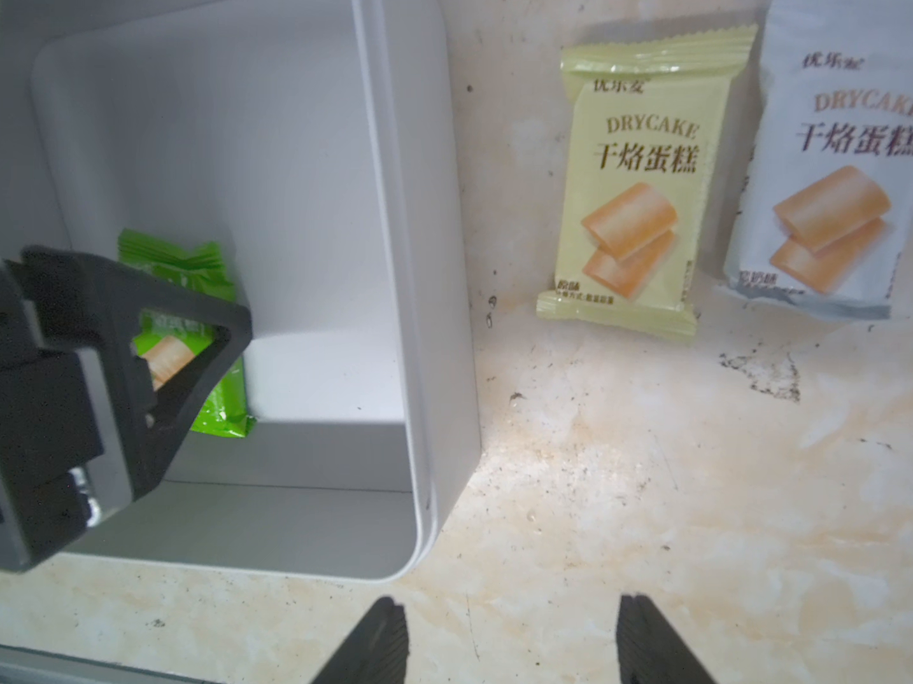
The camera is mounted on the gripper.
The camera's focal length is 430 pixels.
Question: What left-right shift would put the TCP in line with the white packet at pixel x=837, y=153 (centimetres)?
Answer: right by 9.0 cm

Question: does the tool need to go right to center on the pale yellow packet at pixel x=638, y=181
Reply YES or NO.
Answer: YES

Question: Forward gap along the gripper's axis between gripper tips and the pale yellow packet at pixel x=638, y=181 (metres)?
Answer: 0.078 m

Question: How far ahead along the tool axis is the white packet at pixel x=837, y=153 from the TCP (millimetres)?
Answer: 70 mm

